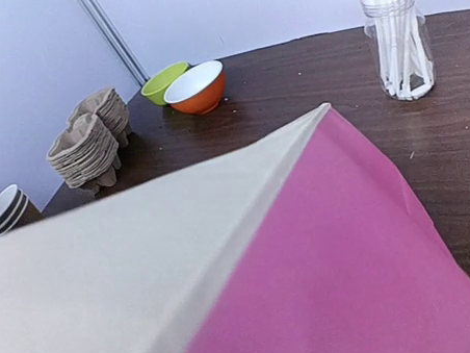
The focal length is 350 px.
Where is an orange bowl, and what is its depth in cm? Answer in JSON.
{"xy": [197, 98], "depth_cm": 56.3}
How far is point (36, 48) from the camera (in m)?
0.714
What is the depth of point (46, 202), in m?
0.727
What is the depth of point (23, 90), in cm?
68.9
